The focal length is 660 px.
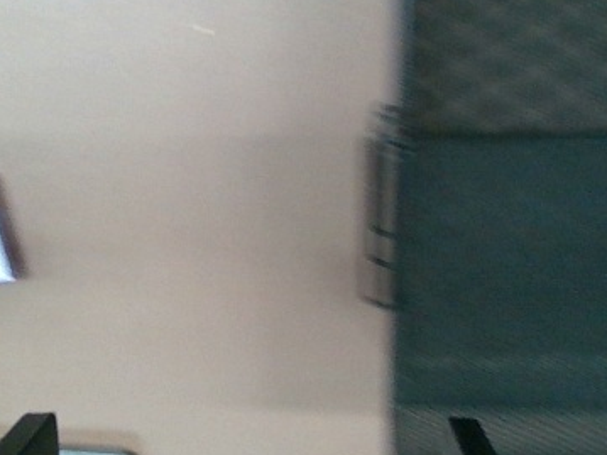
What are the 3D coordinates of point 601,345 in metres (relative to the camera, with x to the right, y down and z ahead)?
(0.211, 0.084, 0.468)

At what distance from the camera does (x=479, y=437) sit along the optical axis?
0.455 ft

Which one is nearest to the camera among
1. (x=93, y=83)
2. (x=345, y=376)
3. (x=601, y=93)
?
(x=601, y=93)

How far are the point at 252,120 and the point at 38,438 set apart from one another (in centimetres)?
33.7

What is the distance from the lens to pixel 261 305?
1.621 ft

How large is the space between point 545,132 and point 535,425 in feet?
0.619

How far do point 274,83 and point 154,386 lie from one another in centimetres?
25.7

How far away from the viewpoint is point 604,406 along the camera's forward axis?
0.451m

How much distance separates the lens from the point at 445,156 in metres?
0.443

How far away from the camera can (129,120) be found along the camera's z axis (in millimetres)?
463

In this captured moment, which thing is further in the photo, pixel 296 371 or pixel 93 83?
pixel 296 371

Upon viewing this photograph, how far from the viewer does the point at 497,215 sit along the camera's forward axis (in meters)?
0.450

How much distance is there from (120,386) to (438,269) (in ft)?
0.878

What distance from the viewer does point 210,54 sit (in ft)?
1.456

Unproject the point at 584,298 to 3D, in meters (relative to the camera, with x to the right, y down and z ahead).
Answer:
(0.196, 0.050, 0.460)

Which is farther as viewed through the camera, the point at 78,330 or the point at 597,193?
the point at 78,330

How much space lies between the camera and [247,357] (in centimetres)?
50.8

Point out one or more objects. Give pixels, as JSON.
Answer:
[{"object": "mesh basket", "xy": [601, 176]}]
